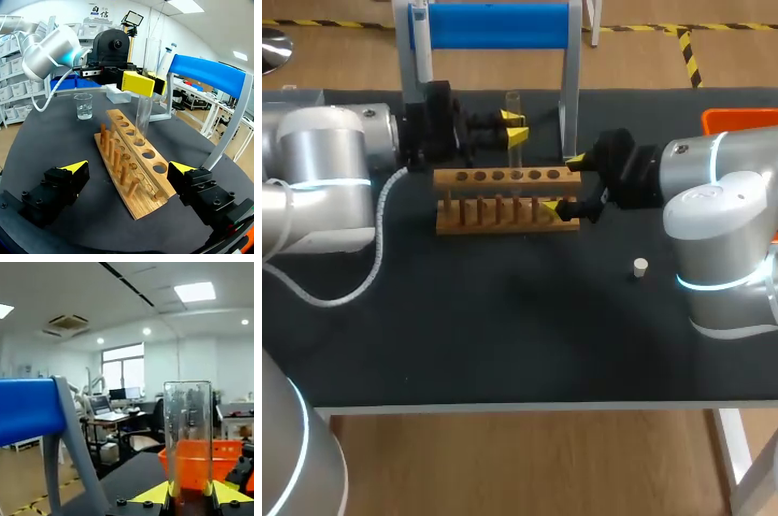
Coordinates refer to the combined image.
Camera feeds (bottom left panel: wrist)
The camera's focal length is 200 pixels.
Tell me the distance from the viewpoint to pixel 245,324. approximately 3.84 metres
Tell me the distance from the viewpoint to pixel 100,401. approximately 2.33 metres
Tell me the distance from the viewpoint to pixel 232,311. approximately 3.31 metres
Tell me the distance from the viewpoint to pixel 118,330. approximately 4.69 metres
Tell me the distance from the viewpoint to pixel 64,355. approximately 5.62 metres
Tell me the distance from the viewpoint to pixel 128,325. approximately 4.32 metres
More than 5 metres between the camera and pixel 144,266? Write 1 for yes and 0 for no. 0
